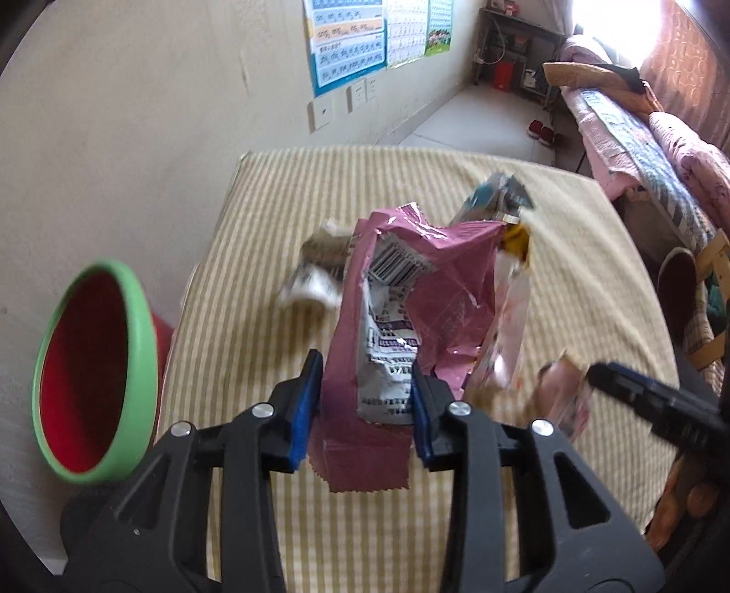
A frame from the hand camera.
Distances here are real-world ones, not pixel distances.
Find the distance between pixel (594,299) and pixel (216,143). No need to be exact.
0.63 metres
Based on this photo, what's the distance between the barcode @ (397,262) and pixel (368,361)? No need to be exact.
0.04 metres
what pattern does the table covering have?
It has narrow beige and cream stripes.
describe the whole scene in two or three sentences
A black two-jaw gripper holds an empty-looking pink wrapper over a cloth-covered table where several other crumpled wrappers lie. A round bin with a green rim and red inside is on the left, and part of another black gripper and a hand show on the right. Behind the table are a wall with posters, a bed with bedding and a bright window.
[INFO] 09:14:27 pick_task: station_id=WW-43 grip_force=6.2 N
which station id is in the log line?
The station id is WW-43.
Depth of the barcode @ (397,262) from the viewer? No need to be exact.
0.11 metres
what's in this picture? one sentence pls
A gripper is holding a crumpled pink wrapper above a table with other wrappers on it, with a red and green bin off to the left.
